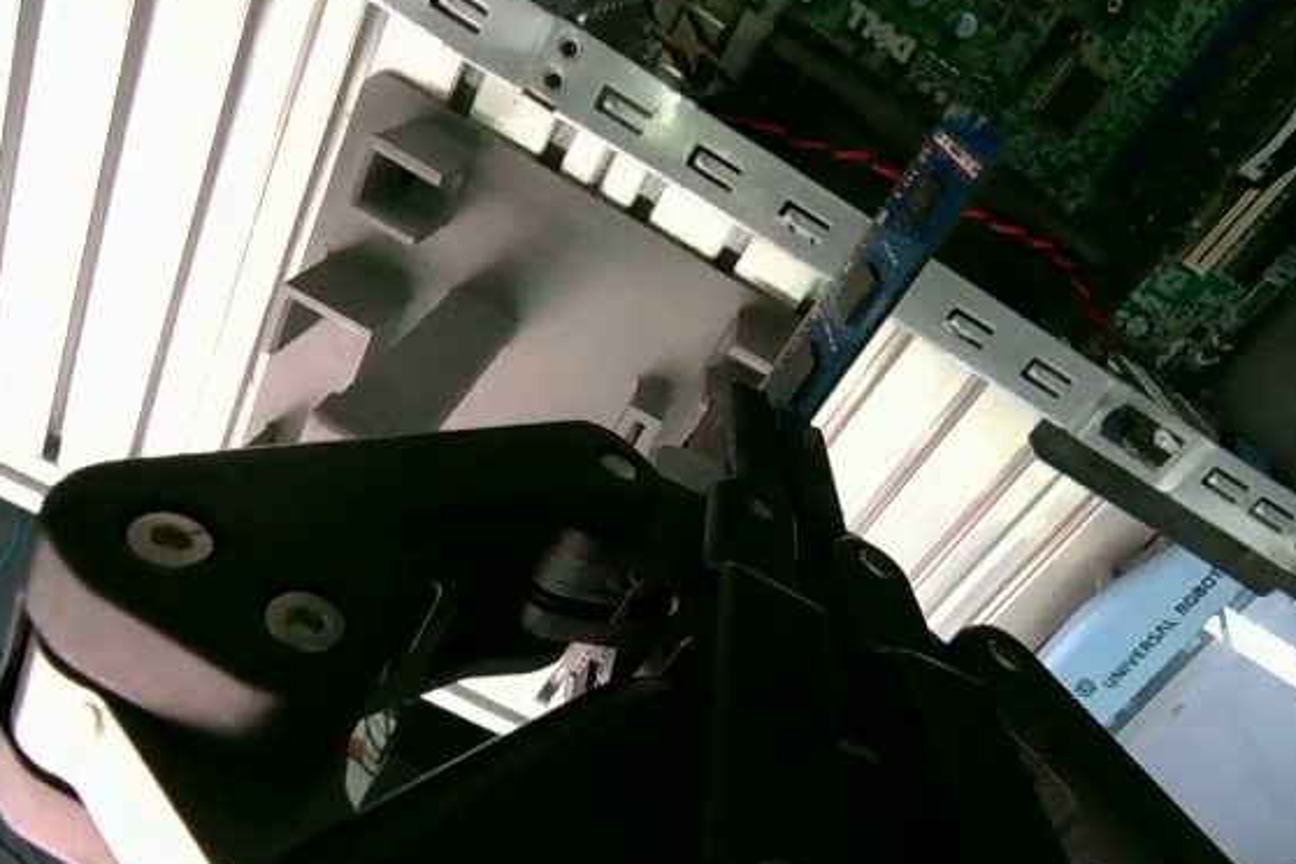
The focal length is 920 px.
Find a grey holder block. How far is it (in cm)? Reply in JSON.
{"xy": [416, 161], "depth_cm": 32.3}
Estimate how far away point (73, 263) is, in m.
0.40
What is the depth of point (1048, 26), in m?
0.31
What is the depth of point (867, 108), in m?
0.20
